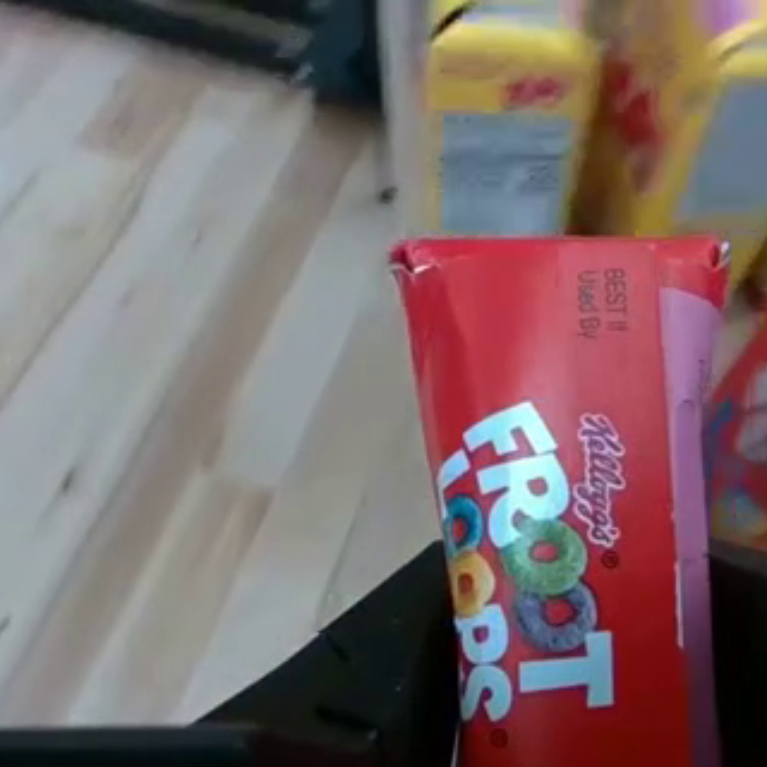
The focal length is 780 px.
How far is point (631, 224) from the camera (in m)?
0.249
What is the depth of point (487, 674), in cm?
8.0
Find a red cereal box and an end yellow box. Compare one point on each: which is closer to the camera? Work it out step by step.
Red cereal box: pixel (559, 324), depth ≈ 8.4 cm
End yellow box: pixel (511, 58), depth ≈ 19.7 cm
Depths: 8.4 < 19.7
Closer: red cereal box
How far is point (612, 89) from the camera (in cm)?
24.4
